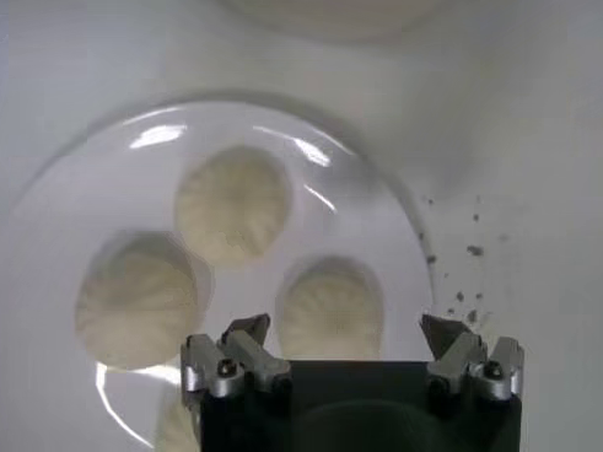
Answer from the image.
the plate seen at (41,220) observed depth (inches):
11
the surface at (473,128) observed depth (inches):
14
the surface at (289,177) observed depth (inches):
12
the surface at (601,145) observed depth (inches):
14
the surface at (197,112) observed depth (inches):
12
